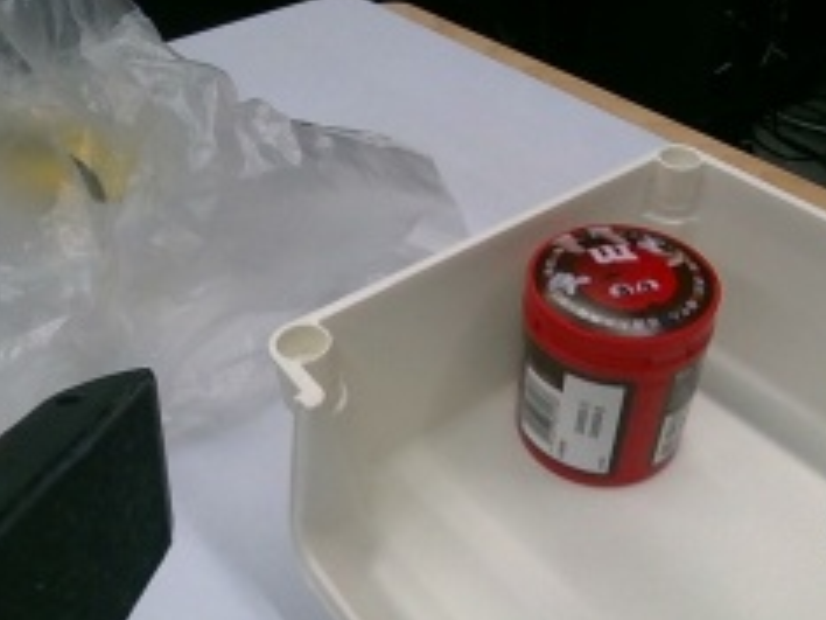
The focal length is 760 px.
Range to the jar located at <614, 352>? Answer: 9.5 in
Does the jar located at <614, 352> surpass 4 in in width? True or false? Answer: false
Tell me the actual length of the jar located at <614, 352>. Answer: 3.8 in
